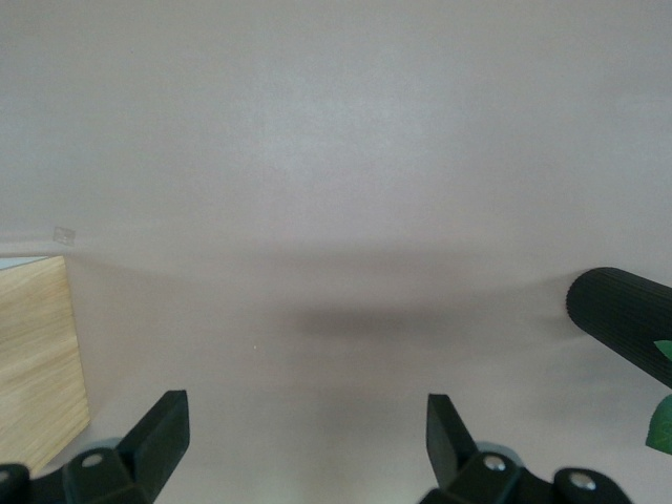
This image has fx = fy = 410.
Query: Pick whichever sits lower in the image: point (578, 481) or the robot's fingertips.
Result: point (578, 481)
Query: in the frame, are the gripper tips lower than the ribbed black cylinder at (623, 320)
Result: yes
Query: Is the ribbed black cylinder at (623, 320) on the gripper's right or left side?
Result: right
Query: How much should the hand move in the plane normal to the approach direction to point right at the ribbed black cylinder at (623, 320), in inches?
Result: right by 12.7 in, down by 1.8 in
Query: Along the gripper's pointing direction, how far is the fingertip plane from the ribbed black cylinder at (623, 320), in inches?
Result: about 10.5 in
